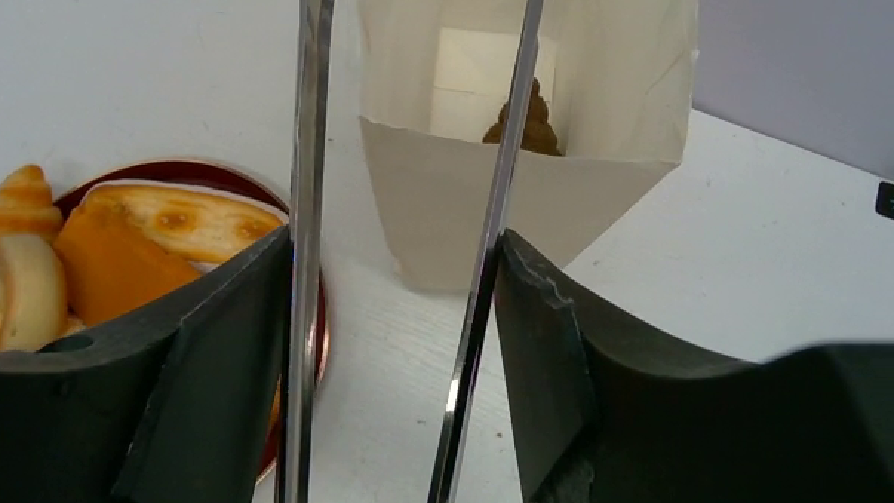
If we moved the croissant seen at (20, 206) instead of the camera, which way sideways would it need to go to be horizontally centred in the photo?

Right

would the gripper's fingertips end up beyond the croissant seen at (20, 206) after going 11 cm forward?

No

